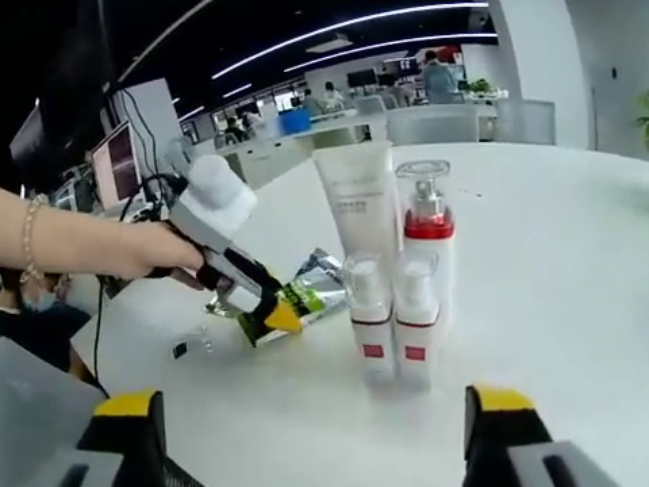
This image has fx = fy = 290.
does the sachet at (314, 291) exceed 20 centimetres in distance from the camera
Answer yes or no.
Yes
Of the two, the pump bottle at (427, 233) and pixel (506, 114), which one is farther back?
pixel (506, 114)
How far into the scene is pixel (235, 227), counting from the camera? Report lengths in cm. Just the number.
24.2
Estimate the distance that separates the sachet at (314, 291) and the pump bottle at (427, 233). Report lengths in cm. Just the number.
18.6
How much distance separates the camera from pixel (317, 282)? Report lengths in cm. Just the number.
35.6
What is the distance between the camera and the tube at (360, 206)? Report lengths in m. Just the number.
0.211
